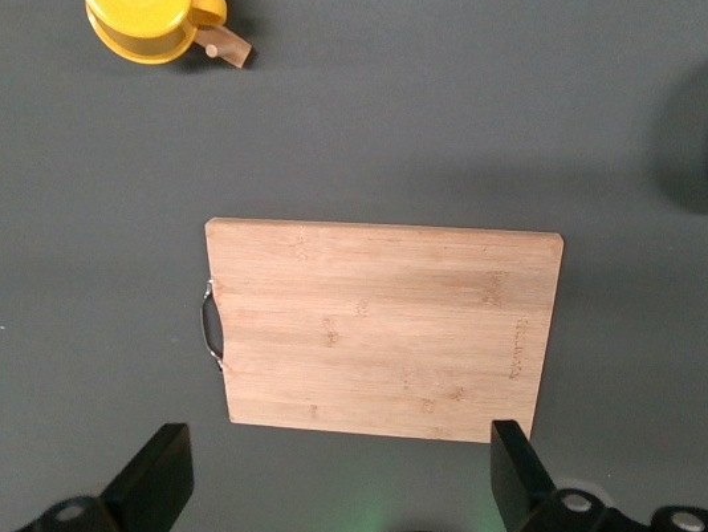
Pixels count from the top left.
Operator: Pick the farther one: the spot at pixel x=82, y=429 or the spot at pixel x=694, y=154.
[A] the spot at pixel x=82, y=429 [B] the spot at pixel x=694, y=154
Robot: A
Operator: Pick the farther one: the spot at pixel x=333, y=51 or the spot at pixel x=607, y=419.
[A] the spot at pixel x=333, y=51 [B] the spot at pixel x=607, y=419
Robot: B
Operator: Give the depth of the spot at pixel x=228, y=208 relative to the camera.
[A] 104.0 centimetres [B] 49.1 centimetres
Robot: B
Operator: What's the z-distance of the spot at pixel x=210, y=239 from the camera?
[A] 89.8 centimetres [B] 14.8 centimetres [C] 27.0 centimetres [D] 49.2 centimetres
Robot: D
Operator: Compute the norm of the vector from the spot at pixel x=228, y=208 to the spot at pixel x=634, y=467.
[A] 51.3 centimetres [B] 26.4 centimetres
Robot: A
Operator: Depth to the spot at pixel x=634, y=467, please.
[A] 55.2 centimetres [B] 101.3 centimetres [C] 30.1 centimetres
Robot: A
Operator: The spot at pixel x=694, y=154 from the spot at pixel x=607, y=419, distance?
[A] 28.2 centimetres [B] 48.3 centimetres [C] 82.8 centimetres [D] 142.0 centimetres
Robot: A
